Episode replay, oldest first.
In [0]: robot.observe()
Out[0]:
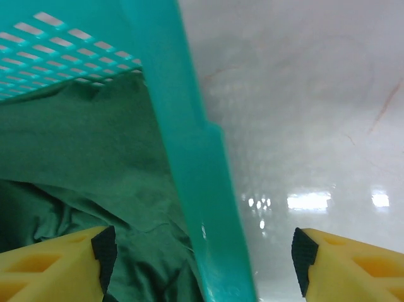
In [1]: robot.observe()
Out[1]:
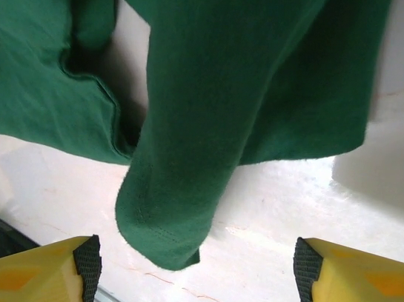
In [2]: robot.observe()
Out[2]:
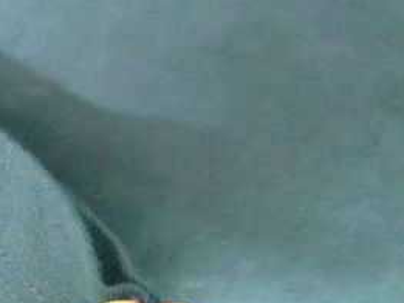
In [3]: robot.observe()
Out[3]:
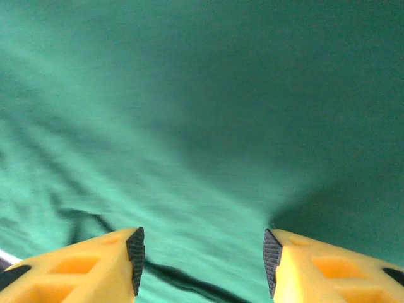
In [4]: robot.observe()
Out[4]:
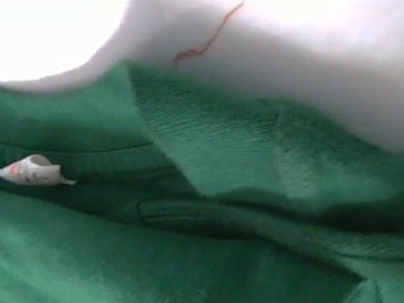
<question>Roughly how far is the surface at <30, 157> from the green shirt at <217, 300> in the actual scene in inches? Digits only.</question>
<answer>3.0</answer>
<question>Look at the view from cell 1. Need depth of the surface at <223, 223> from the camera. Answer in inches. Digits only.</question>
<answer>5.9</answer>
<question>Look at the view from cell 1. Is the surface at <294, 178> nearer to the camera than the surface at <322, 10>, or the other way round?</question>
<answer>surface at <322, 10></answer>
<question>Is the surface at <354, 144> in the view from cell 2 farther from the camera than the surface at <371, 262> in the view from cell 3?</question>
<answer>yes</answer>
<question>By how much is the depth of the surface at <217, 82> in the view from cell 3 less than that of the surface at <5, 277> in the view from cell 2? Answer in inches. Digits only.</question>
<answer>1.1</answer>
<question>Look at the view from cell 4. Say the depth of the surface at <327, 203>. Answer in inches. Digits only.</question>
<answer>3.9</answer>
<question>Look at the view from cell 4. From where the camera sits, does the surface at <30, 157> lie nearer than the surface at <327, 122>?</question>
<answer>no</answer>
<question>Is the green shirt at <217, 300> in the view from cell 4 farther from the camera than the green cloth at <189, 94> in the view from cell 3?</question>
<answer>yes</answer>
